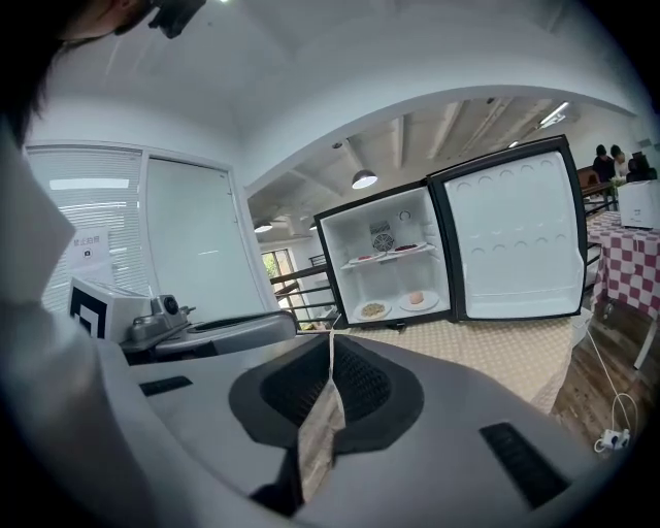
Input: Farther one, point <391, 171> or the fridge near <397, 269>? Use a full sentence.
Output: Given point <391, 171> and the fridge near <397, 269>, the farther one from the lens is point <391, 171>.
Input: What's the camera's distance to point <267, 227> (millimetres)? Use a full sentence.
Output: Point <267, 227> lies at roughly 3929 millimetres from the camera.
Input: Given point <267, 191> and point <467, 335>, return the one farther from the camera. Use a full sentence.
Output: Of point <267, 191> and point <467, 335>, the one sitting further away is point <267, 191>.
Input: How far back from the lens is point <476, 271> (millimetres)? Use a full sentence.
Output: The photo places point <476, 271> at a depth of 338 millimetres.
Input: How far apart, point to point, are point <452, 284> and the fridge near <397, 269> (millimetres)? Use a full sentence.
Output: The distance from point <452, 284> to the fridge near <397, 269> is 294 millimetres.
Input: What's the camera depth reading for point <241, 215> (millimetres)? Use a full sentence.
Output: Relative to the camera, point <241, 215> sits at a depth of 1581 millimetres.
